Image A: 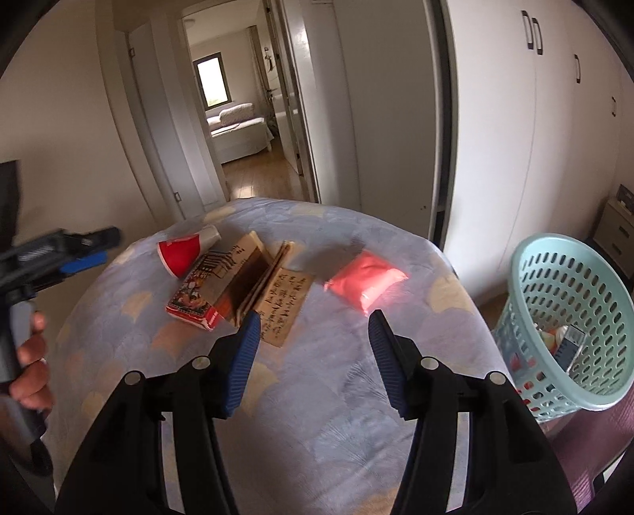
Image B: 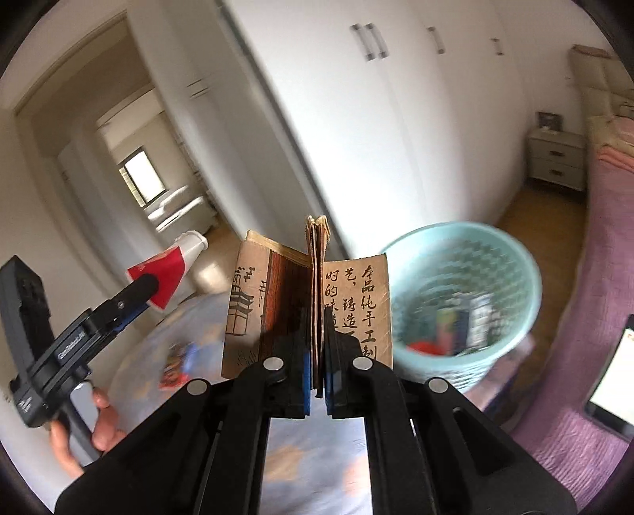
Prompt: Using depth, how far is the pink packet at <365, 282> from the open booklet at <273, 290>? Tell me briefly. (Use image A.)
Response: Roughly 88mm.

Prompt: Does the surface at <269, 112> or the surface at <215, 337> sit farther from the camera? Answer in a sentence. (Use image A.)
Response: The surface at <269, 112> is farther.

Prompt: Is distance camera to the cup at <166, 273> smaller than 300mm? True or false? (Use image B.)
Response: true

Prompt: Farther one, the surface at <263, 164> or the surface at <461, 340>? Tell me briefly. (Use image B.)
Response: Probably the surface at <263, 164>.

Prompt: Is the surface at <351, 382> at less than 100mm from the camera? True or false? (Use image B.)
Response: true

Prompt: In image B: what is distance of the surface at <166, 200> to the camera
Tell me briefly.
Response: Around 3929mm.

